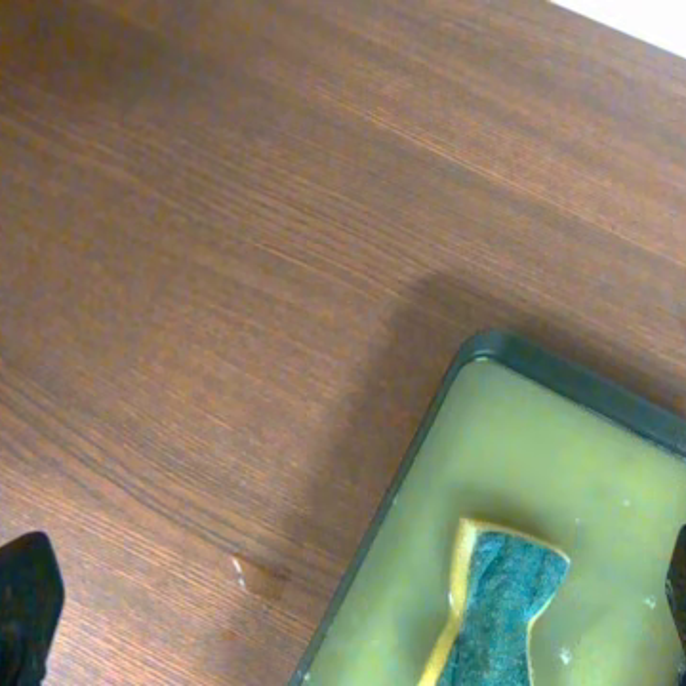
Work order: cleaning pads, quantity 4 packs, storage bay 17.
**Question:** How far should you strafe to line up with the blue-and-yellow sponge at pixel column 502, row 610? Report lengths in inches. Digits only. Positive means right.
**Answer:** 2.7

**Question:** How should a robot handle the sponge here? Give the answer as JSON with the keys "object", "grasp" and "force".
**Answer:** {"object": "sponge", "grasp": "pinch it across its narrow middle", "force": "gentle, since it is soft and squashes easily"}

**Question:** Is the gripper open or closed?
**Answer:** The gripper is open.

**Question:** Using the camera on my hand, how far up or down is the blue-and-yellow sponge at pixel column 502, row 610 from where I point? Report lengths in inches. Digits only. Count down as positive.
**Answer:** 7.5

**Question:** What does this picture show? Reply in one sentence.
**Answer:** A green tray with a dark rim sits on a brown wood-grain surface, holding a yellow sponge with a blue-green scouring side, with dark gripper fingertips at the left and right edges.

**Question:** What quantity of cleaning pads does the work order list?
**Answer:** 4 packs

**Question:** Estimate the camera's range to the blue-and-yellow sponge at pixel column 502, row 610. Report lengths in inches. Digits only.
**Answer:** 12.5

